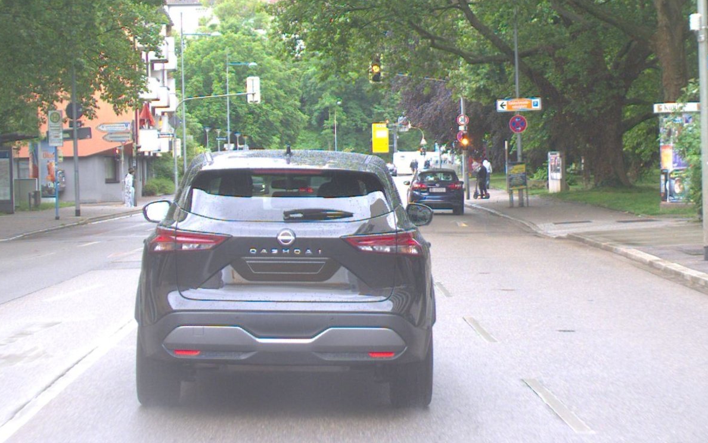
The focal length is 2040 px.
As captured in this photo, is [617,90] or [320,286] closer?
[320,286]

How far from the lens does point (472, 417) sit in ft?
39.3

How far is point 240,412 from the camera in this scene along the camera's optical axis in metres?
12.1

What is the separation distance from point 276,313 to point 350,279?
45 centimetres

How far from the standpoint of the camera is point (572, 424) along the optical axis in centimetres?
1191

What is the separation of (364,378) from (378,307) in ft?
1.90

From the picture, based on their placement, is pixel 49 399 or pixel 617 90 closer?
pixel 49 399

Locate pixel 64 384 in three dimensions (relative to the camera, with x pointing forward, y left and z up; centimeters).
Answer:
(1382, 196, -110)

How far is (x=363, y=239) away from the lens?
11427 millimetres

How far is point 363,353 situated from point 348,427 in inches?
20.3

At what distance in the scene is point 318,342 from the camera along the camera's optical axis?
11.5m

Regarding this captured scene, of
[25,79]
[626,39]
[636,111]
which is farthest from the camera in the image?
[636,111]

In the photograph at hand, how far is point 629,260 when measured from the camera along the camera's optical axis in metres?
30.6

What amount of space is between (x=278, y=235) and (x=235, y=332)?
593 millimetres

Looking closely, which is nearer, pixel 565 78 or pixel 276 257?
pixel 276 257

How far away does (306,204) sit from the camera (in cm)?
1154

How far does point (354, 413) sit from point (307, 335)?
3.16ft

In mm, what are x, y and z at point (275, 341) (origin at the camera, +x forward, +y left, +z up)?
(11379, 436, -666)

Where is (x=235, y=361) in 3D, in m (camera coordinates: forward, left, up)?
(11.50, 0.67, -0.78)

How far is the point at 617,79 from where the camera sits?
259 ft

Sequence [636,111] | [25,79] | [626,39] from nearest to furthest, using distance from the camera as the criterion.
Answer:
1. [626,39]
2. [25,79]
3. [636,111]

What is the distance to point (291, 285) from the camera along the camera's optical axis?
1155 centimetres

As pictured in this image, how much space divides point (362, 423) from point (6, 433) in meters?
2.01
